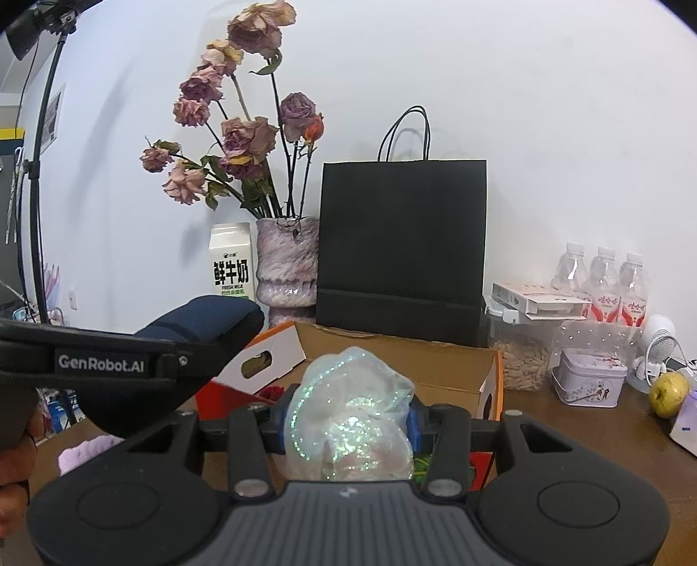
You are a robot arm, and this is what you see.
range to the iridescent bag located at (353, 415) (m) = 0.10
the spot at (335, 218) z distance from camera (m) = 0.49
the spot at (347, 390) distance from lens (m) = 0.11
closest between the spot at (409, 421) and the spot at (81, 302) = spot at (409, 421)
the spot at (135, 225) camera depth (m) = 0.83
